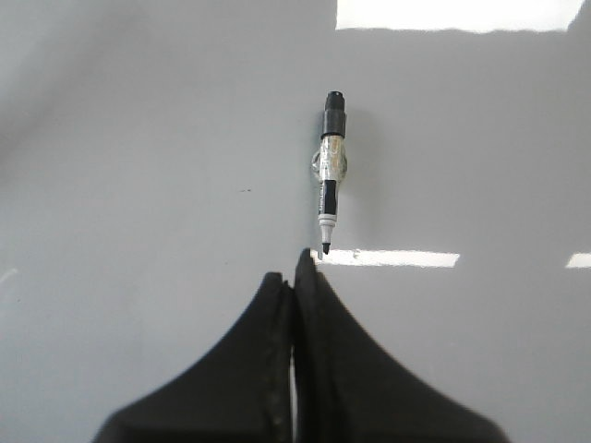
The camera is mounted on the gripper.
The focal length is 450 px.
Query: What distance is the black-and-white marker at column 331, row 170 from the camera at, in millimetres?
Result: ~361mm.
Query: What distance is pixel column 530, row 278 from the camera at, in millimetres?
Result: ~372mm.
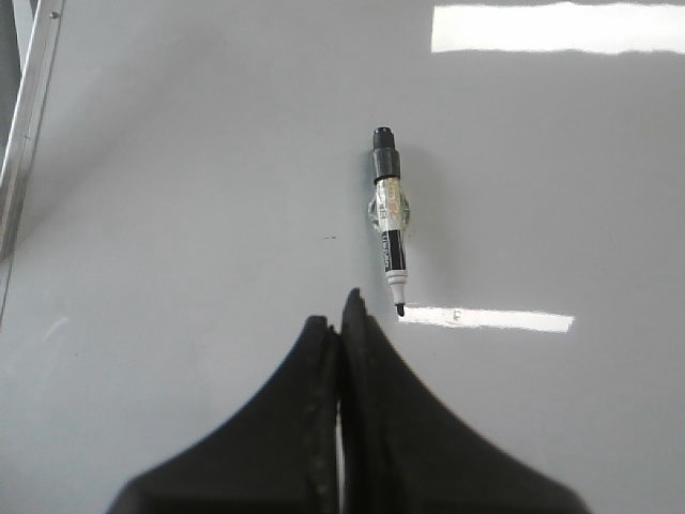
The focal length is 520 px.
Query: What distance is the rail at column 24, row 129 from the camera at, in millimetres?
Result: ~414mm.
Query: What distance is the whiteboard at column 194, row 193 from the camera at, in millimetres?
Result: ~400mm.
